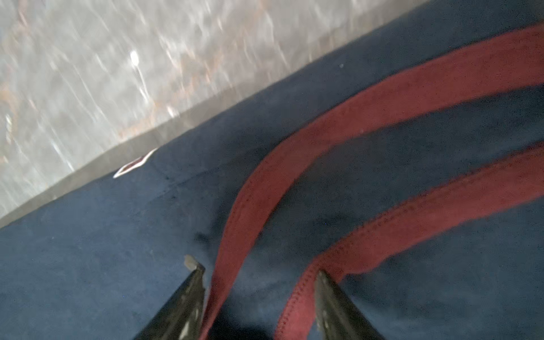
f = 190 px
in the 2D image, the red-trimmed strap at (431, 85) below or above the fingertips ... above
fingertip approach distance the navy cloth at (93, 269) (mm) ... 26
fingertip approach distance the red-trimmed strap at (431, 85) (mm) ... 11
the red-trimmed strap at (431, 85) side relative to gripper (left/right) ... right
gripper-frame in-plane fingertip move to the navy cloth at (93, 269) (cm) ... left 11.2, down 2.7
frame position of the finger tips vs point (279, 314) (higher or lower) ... higher
